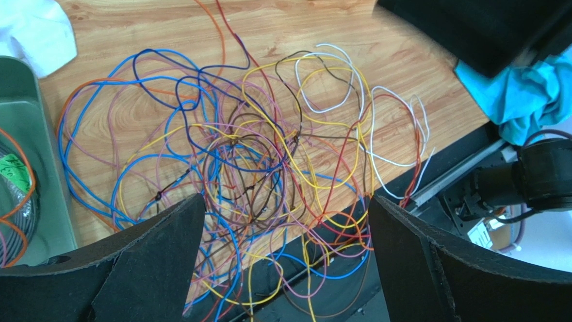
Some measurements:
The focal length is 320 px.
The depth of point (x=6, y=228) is 22.0 cm.
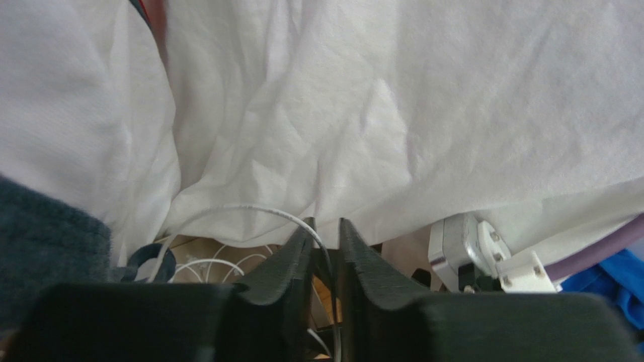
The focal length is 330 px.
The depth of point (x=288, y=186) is 24.1 cm.
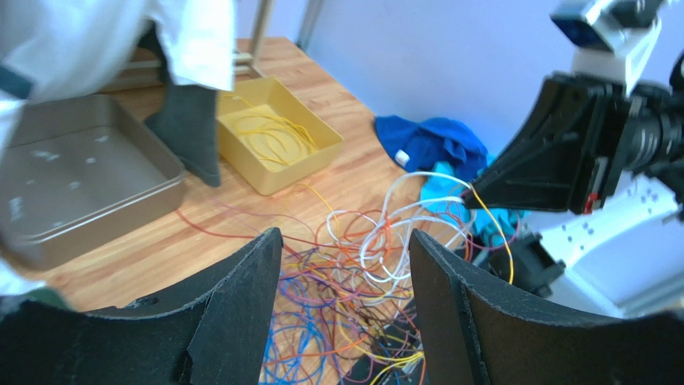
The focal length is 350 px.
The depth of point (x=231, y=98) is 62.5 cm.
